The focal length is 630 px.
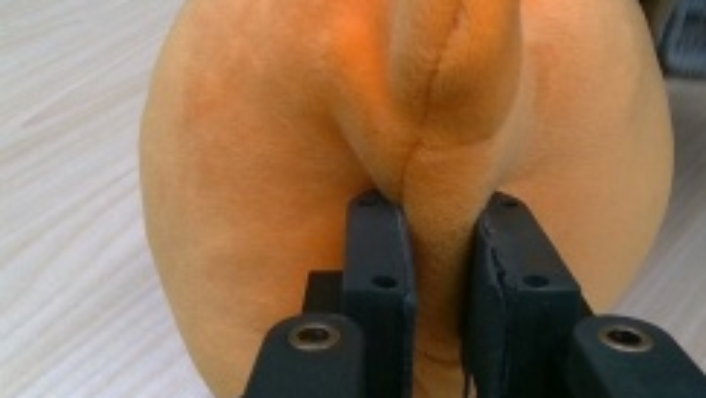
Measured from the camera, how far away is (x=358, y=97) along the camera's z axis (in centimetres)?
9.1

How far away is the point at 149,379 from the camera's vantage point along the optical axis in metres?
0.188

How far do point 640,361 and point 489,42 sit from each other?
0.043 metres

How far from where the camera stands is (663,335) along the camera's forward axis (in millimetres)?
69

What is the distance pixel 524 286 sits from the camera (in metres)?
0.076

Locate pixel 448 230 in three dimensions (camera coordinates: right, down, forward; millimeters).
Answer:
(14, 5, 94)

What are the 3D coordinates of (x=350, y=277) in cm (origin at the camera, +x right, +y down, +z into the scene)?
(0.0, 1.0, 7.9)

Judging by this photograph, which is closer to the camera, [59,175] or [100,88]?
[59,175]

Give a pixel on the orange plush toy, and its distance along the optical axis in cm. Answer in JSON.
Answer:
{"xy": [402, 123], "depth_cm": 9.0}

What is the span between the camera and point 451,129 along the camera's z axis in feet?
0.290

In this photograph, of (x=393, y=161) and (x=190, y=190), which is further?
(x=190, y=190)

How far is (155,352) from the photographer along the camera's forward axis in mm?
194

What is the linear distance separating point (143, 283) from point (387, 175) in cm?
14.1

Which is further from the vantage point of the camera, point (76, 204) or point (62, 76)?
point (62, 76)

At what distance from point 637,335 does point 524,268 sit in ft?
0.052

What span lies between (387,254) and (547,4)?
5.4 cm

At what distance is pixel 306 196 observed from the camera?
0.337ft

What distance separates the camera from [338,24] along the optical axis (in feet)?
0.294
